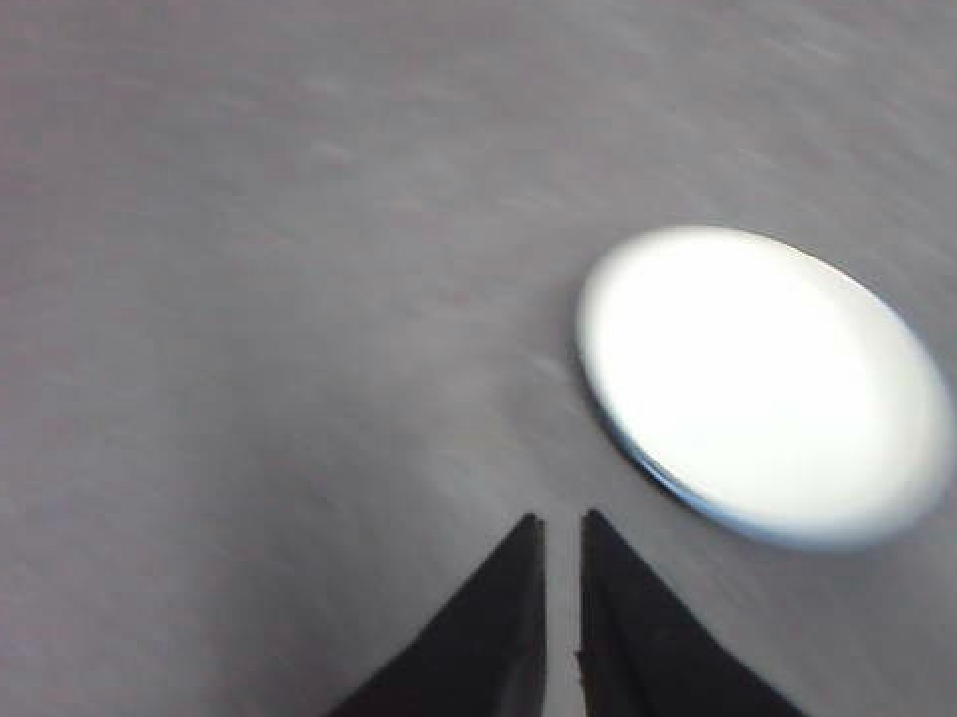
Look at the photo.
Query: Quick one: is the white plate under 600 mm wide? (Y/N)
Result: Y
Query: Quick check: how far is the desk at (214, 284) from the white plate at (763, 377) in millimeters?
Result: approximately 339 mm
